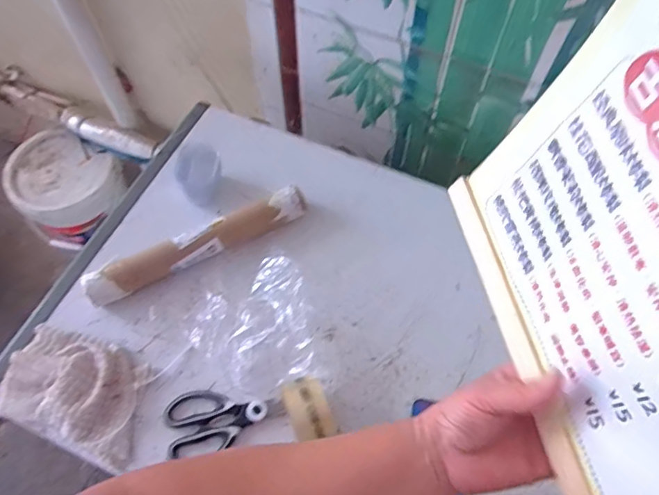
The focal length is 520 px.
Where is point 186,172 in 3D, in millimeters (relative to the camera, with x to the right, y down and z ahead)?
(-215, -114, 782)

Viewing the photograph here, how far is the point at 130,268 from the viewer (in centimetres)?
68.6

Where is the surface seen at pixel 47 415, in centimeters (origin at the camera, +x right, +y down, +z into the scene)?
(-33.4, 19.9, 61.6)

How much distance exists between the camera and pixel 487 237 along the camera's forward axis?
420 millimetres

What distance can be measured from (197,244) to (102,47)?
2.267 ft

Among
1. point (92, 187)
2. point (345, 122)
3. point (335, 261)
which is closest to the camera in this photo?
point (335, 261)

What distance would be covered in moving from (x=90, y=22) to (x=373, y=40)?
0.687 meters

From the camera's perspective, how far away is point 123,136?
1273mm

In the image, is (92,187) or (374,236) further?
(92,187)

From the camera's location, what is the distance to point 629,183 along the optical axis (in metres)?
0.291

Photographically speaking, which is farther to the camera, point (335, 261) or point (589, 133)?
point (335, 261)

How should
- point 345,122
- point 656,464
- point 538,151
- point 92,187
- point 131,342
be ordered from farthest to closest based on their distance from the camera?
point 92,187 → point 345,122 → point 131,342 → point 538,151 → point 656,464

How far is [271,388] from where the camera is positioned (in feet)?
2.148

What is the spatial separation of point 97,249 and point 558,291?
62.8 centimetres

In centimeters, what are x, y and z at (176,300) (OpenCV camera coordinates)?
(-21.0, 7.3, 71.2)

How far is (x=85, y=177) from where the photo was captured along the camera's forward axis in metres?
1.376

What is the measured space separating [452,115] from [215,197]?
0.404 m

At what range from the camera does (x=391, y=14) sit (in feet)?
2.443

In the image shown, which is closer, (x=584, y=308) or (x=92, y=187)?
(x=584, y=308)

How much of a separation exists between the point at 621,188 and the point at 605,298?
6.7 cm

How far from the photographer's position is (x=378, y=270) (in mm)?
760

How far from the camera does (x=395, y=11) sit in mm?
738

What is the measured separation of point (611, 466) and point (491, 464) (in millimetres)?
81
